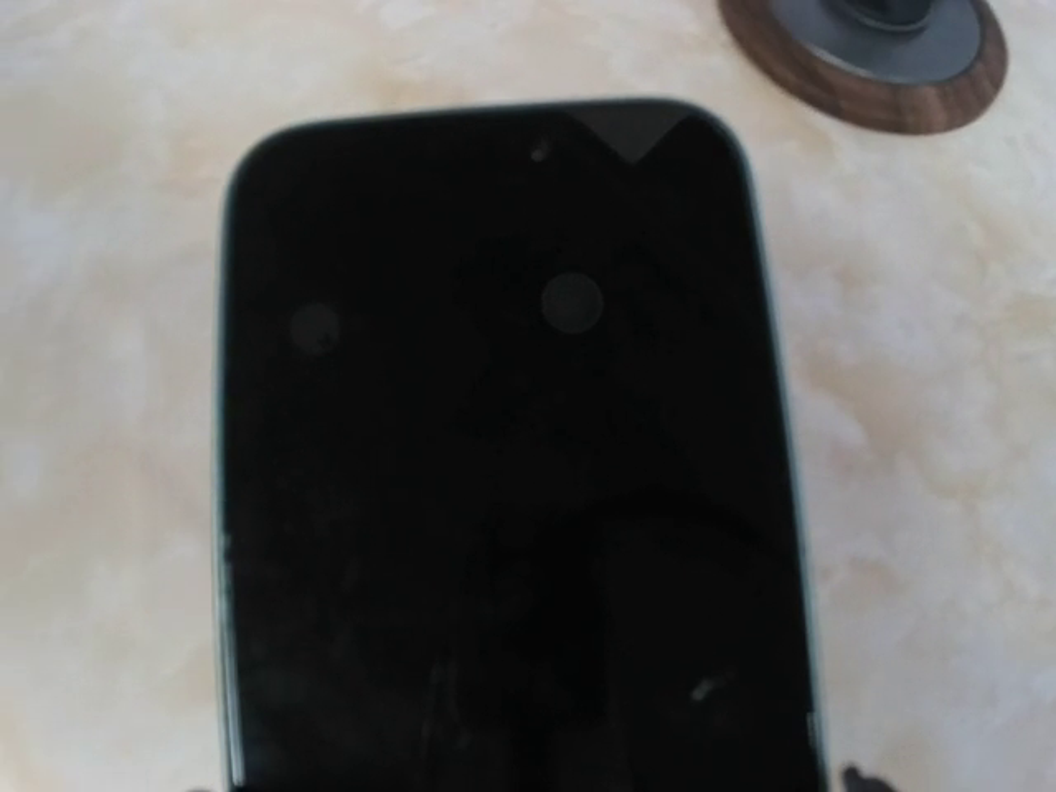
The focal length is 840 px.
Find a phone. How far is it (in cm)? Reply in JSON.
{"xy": [512, 568], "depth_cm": 9.5}
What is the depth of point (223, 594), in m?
0.095
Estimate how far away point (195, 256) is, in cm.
19.6
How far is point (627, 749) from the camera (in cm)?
9.0
